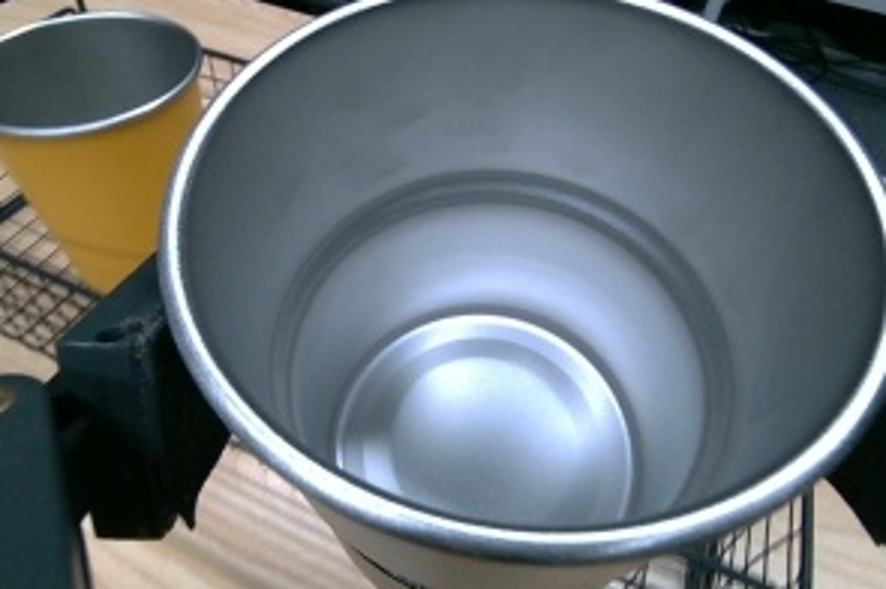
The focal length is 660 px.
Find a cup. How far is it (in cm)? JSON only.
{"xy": [76, 91], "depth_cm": 27.6}
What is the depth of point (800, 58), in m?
1.811
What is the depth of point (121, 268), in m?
0.265
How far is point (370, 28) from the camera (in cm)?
8.6
